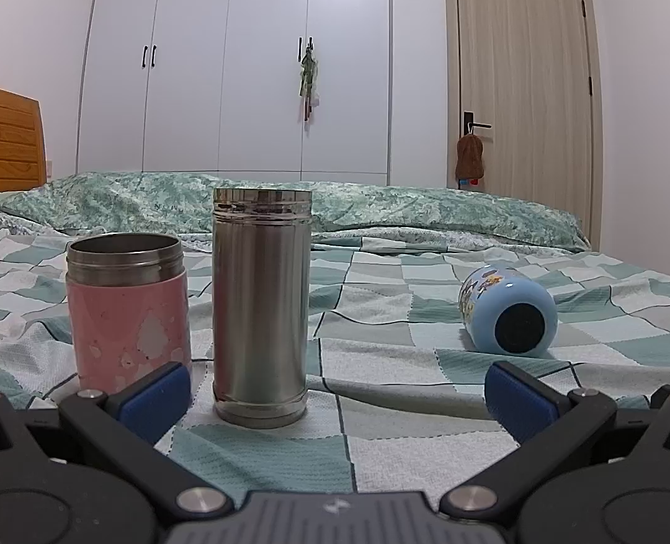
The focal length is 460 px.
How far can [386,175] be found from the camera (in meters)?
2.26

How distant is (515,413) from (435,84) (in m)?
2.33

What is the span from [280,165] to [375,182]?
47.5 cm

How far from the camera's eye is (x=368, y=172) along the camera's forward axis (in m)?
2.26

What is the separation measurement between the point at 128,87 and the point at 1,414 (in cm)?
257.9

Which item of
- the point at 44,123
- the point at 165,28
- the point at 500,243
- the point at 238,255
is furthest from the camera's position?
the point at 165,28

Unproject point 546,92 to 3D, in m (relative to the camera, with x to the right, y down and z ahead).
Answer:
(1.136, -0.958, 2.180)

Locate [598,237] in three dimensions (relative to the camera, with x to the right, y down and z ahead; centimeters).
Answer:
(147.6, -18.1, 229.9)

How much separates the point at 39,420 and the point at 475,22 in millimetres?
2578

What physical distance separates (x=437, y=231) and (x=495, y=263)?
0.18 metres

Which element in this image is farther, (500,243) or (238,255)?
(500,243)

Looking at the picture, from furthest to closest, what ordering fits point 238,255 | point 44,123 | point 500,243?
point 44,123
point 500,243
point 238,255

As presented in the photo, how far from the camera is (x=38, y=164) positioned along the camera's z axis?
5.856 feet

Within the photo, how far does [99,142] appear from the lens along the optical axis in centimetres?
224.9

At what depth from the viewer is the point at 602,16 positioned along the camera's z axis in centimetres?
205.5

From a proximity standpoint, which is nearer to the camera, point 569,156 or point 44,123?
point 44,123

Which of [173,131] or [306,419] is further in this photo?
[173,131]

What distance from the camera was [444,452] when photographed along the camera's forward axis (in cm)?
24.1

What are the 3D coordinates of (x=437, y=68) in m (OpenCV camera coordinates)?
(0.520, -1.034, 2.171)

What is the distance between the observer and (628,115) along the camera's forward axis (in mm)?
1981

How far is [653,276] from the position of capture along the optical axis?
680mm

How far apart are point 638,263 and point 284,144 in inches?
74.33
